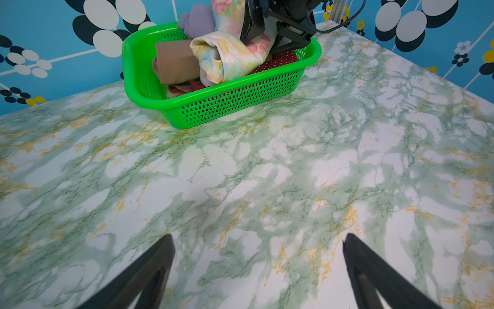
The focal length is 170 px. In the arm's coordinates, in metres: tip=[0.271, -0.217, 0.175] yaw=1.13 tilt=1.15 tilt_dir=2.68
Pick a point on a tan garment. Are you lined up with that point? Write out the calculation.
Tan garment: at (175, 63)
Where the gripper would land if it went straight down: (251, 272)
Gap right in the picture ≈ -0.145 m
Gap up in the picture ≈ 0.294 m
Picture right, in the arm's axes = (cos(yaw), sin(yaw)) = (cos(1.13), sin(1.13)) = (0.427, 0.904)
Picture up, in the arm's axes = (-sin(yaw), cos(yaw)) = (-0.904, 0.427)
Move = gap right * picture right + gap up * picture up = -0.145 * (0.427, 0.904) + 0.294 * (-0.904, 0.427) = (-0.328, -0.006) m
Goal = tip + move = (0.271, -0.217) + (-0.328, -0.006) = (-0.057, -0.223) m
Length of the move = sqrt((-0.328)^2 + (-0.006)^2) = 0.328 m
Lined up (within 0.02 m)? 0.328 >= 0.02, so no
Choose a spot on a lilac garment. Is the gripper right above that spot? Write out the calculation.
Lilac garment: at (196, 24)
Where the gripper would land if it went straight down: (251, 272)
Gap right in the picture ≈ -0.122 m
Gap up in the picture ≈ 0.396 m
Picture right, in the arm's axes = (cos(yaw), sin(yaw)) = (cos(1.13), sin(1.13)) = (0.427, 0.904)
Picture up, in the arm's axes = (-sin(yaw), cos(yaw)) = (-0.904, 0.427)
Move = gap right * picture right + gap up * picture up = -0.122 * (0.427, 0.904) + 0.396 * (-0.904, 0.427) = (-0.410, 0.059) m
Goal = tip + move = (0.271, -0.217) + (-0.410, 0.059) = (-0.139, -0.158) m
Length of the move = sqrt((-0.410)^2 + 0.059^2) = 0.414 m
Lined up (within 0.02 m)? 0.414 >= 0.02, so no
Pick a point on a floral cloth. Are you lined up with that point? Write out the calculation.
Floral cloth: at (227, 59)
Where the gripper would land if it went straight down: (251, 272)
Gap right in the picture ≈ -0.045 m
Gap up in the picture ≈ 0.263 m
Picture right, in the arm's axes = (cos(yaw), sin(yaw)) = (cos(1.13), sin(1.13)) = (0.427, 0.904)
Picture up, in the arm's axes = (-sin(yaw), cos(yaw)) = (-0.904, 0.427)
Move = gap right * picture right + gap up * picture up = -0.045 * (0.427, 0.904) + 0.263 * (-0.904, 0.427) = (-0.257, 0.072) m
Goal = tip + move = (0.271, -0.217) + (-0.257, 0.072) = (0.014, -0.145) m
Length of the move = sqrt((-0.257)^2 + 0.072^2) = 0.267 m
Lined up (within 0.02 m)? 0.267 >= 0.02, so no
